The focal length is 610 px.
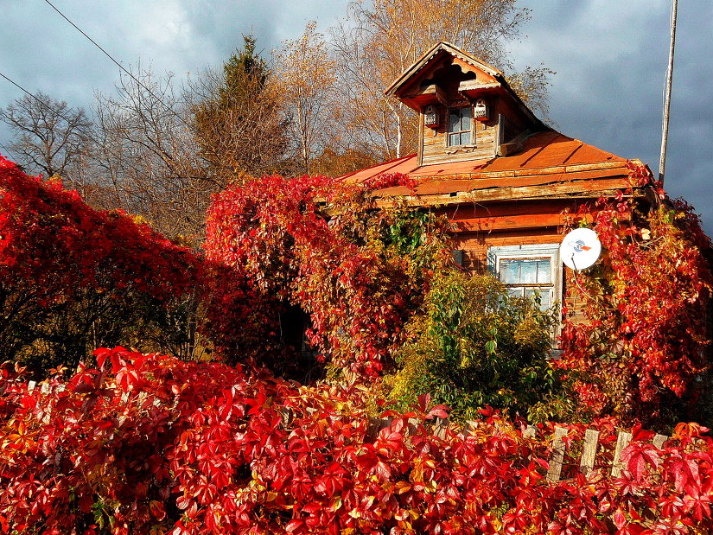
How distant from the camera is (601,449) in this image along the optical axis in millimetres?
3261

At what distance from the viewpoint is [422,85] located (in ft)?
39.4

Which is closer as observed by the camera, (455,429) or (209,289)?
(455,429)

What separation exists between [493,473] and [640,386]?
17.7ft

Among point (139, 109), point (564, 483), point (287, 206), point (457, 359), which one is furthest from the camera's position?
point (139, 109)

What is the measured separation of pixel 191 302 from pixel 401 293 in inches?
209

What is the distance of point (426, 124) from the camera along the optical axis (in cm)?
1210

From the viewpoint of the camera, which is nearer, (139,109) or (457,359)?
(457,359)

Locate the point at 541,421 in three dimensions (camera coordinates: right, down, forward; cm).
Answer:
(167, 139, 546)

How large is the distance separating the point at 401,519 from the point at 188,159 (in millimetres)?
22030

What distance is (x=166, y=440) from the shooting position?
3.53 meters

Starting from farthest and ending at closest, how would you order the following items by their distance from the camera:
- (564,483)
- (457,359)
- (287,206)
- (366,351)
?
(287,206) → (366,351) → (457,359) → (564,483)

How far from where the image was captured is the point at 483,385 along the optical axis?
5.88 m

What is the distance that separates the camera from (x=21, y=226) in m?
7.52

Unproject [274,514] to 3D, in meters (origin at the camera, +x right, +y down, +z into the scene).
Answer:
(-0.43, 1.29, 3.20)

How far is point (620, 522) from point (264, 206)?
24.8ft

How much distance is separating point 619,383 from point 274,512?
5718mm

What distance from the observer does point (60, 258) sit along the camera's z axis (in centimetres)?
828

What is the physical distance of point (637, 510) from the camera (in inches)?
113

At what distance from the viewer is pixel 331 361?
837 centimetres

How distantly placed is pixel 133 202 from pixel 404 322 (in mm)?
18584

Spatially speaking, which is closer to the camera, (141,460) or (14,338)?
(141,460)

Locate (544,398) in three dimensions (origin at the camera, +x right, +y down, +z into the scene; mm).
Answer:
(1829, 1272, 5907)
